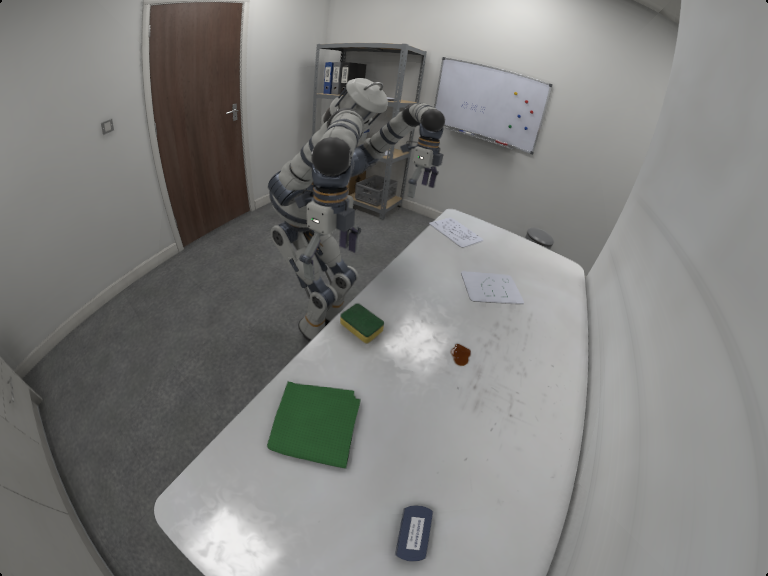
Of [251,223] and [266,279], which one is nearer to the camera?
[266,279]

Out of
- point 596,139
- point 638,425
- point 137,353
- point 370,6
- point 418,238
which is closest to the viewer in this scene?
point 638,425

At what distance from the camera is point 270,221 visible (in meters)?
2.463

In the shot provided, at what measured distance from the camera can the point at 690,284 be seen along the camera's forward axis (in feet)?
1.082

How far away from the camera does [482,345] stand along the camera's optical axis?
708 mm

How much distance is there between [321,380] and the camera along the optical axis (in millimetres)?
588

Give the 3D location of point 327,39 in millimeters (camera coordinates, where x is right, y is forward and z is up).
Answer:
(-585, 2162, 2573)

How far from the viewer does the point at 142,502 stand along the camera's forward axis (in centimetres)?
70.3

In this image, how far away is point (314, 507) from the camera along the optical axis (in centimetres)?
38.8

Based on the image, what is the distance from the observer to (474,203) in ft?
8.243

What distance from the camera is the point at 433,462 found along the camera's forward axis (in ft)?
1.562

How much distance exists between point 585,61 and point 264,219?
3.069 metres

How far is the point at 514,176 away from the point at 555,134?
0.531m

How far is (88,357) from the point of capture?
3.708 feet

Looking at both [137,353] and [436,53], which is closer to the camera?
[137,353]

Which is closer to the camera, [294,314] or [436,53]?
[294,314]

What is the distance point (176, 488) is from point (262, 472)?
187 millimetres

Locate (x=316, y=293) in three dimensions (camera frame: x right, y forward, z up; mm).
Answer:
(-295, 1236, -24)

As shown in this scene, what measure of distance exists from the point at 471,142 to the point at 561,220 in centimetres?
104.0

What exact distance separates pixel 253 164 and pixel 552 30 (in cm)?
282.5

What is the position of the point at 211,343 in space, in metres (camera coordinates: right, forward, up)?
(-0.995, 1.437, -0.320)

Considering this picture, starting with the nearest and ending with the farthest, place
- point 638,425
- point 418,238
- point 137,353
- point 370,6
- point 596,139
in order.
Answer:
point 638,425 < point 418,238 < point 137,353 < point 596,139 < point 370,6

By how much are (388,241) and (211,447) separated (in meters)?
2.123
